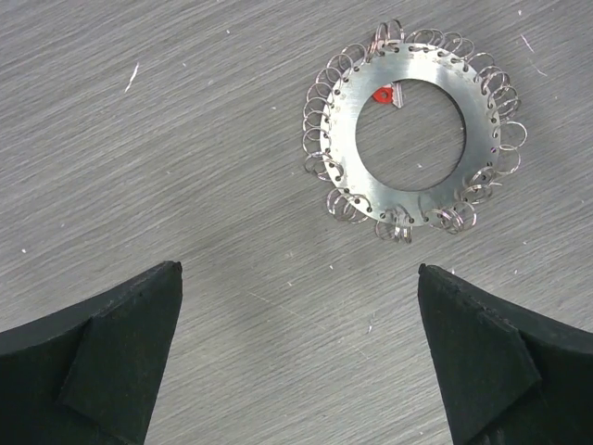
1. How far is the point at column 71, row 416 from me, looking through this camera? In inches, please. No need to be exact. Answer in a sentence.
The range from the camera to the point at column 71, row 416 is 3 inches.
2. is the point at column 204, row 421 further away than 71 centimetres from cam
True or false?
False.
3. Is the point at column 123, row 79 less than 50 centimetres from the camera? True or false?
True.
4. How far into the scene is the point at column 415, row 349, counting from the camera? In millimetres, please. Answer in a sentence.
The estimated depth of the point at column 415, row 349 from the camera is 308 millimetres.
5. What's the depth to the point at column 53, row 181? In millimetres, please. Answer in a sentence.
The estimated depth of the point at column 53, row 181 from the camera is 316 millimetres.
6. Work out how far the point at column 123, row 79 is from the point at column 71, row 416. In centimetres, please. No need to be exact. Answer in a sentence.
A string stretched from the point at column 123, row 79 to the point at column 71, row 416 would measure 29 centimetres.
